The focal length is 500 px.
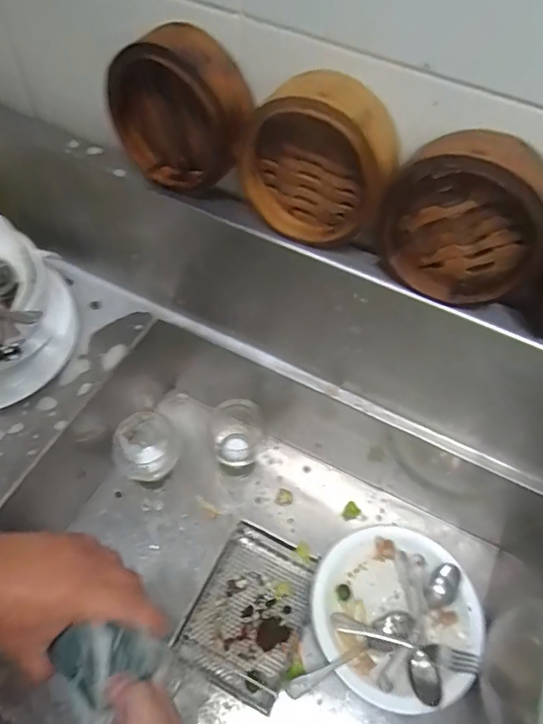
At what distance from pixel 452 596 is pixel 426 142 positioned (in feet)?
2.002

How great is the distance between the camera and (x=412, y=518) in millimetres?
814

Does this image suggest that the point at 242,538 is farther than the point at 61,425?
Yes

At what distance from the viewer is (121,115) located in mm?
552

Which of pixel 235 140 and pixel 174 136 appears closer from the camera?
pixel 235 140

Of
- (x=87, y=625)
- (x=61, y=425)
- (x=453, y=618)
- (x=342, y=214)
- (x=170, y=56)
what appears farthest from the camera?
(x=453, y=618)

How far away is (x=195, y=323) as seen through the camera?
28.88 inches

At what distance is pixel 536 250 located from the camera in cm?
42.1

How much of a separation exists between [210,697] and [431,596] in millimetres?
333

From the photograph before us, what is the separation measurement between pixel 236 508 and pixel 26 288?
44.9 centimetres

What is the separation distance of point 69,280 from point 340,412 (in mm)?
491

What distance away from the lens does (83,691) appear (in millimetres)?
375

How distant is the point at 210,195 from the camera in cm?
56.3

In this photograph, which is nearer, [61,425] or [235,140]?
[235,140]

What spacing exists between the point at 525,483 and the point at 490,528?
17.5 cm

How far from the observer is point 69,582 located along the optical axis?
406 millimetres

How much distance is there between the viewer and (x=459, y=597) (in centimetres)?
71.7

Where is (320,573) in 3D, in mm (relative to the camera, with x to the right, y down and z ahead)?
(72, 311, 738)

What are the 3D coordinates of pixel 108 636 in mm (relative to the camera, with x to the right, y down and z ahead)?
(-129, 217, 396)

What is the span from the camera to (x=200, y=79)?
0.478 meters

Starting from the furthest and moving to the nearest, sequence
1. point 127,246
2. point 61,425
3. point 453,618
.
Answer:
point 127,246 → point 453,618 → point 61,425

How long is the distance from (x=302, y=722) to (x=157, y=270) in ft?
2.229

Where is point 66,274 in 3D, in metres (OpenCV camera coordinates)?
(-0.310, -0.133, 0.761)
